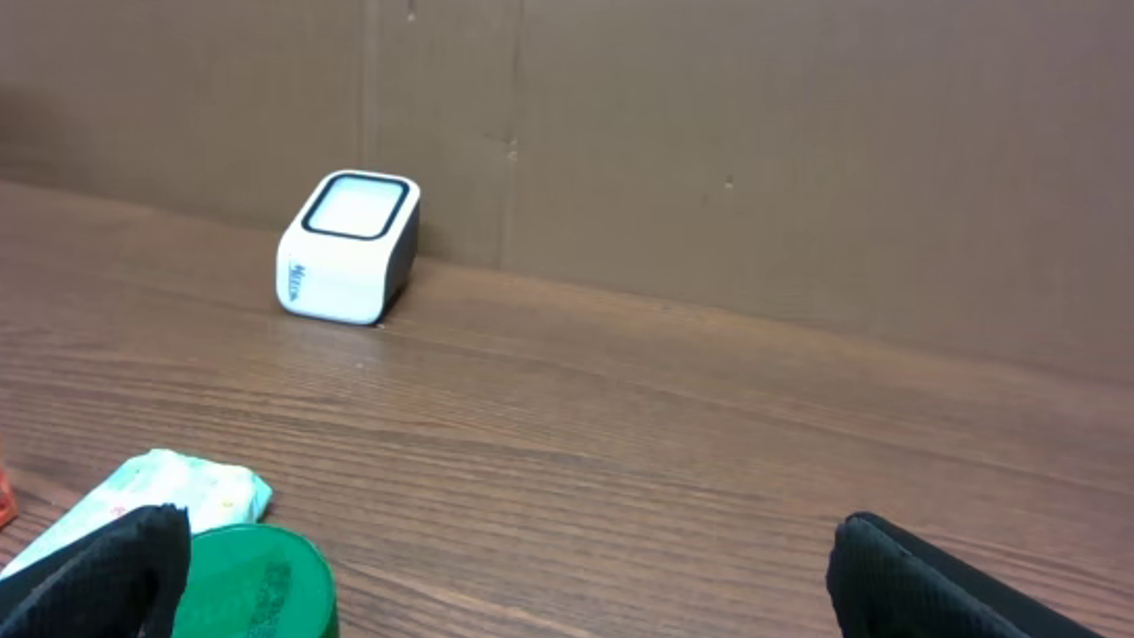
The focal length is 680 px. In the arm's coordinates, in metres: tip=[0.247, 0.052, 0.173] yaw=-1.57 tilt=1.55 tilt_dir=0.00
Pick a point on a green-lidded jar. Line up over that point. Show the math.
Green-lidded jar: at (256, 614)
Going straight down, the gripper lands: below the picture
Gap right in the picture ≈ -0.066 m
Gap up in the picture ≈ 0.066 m
Picture right, in the arm's axes = (cos(yaw), sin(yaw)) = (cos(-1.57), sin(-1.57)) = (0.001, -1.000)
Picture up, in the arm's axes = (-sin(yaw), cos(yaw)) = (1.000, 0.001)
Move = gap right * picture right + gap up * picture up = -0.066 * (0.001, -1.000) + 0.066 * (1.000, 0.001) = (0.066, 0.066) m
Target = tip + move = (0.247, 0.052) + (0.066, 0.066) = (0.313, 0.118) m
Length of the move = sqrt(0.066^2 + 0.066^2) = 0.093 m
Lined up before the move (within 0.02 m)? 0.093 >= 0.02, so no
